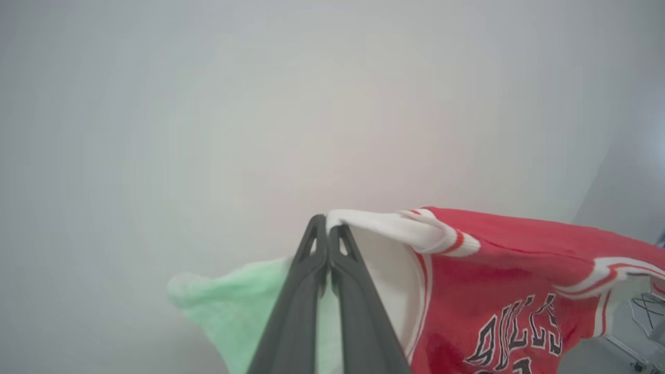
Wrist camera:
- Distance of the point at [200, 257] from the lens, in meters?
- 0.226 m
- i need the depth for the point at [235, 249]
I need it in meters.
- 0.228 m
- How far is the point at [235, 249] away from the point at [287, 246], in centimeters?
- 4.5 cm
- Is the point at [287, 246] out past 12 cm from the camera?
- yes
